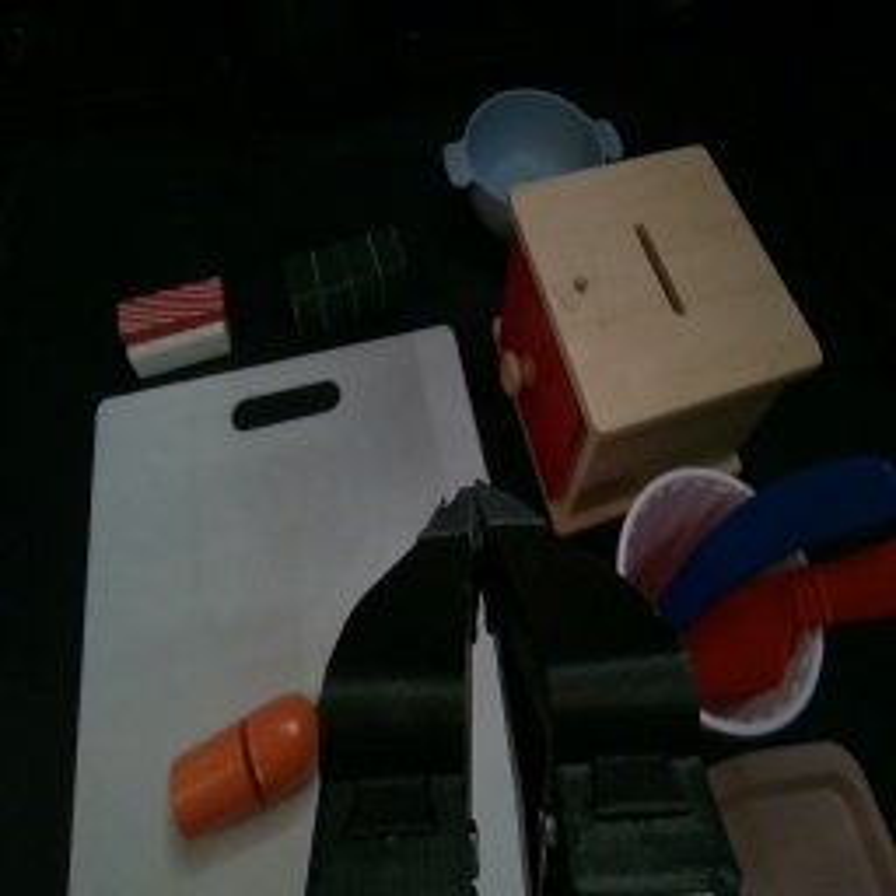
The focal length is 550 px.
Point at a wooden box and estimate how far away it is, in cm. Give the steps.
Location: (645, 327)
Endpoints: (500, 376), (777, 276)
Size in pixels = √((777 − 500)² + (376 − 276)²) = 294 px
True size ≈ 17.8 cm
Depth = focal length × true size ÷ size in pixels = 550 × 17.8 ÷ 294 = 33.3 cm
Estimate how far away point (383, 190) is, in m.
0.527
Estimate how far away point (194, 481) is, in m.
0.389
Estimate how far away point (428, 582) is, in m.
0.095
